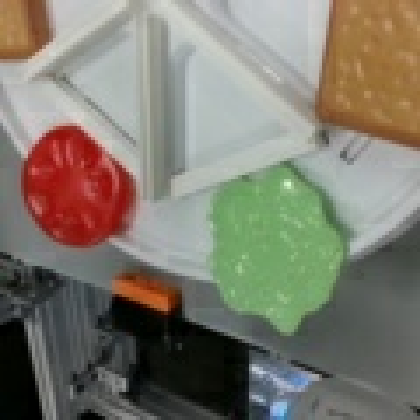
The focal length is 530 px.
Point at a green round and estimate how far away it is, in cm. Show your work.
Pixel: (278, 257)
Opposite edges: (239, 178), (306, 313)
Apparent size = √((306 − 239)² + (313 − 178)²) = 151 px
Real size ≈ 6.6 cm
Depth = focal length × real size / apparent size = 530 × 6.6 / 151 = 23.2 cm
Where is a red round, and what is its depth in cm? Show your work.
Pixel: (78, 197)
Opposite edges: (33, 148), (114, 230)
Apparent size = √((114 − 33)² + (230 − 148)²) = 115 px
Real size ≈ 6.2 cm
Depth = focal length × real size / apparent size = 530 × 6.2 / 115 = 28.6 cm
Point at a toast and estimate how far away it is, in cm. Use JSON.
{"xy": [372, 75], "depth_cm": 17.6}
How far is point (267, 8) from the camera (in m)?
0.204
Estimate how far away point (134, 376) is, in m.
0.756
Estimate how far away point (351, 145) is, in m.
0.206
